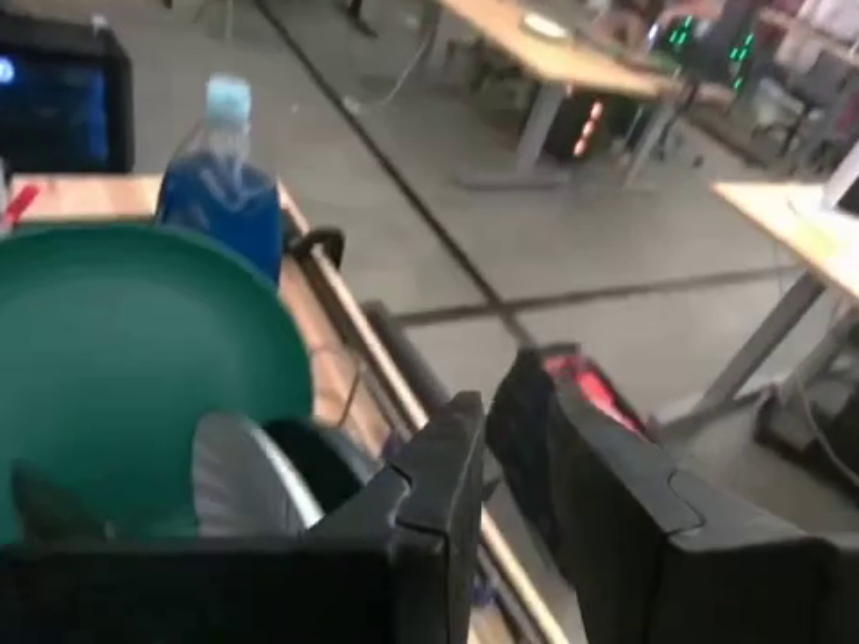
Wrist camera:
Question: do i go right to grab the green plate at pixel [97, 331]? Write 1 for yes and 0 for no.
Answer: 0

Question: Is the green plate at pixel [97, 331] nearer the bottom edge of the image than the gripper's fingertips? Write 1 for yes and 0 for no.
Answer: 0.

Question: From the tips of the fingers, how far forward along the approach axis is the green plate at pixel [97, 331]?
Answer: ~22.7 centimeters.

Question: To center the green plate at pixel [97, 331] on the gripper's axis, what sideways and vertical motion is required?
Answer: 24.1 centimeters to the left; 7.5 centimeters down.

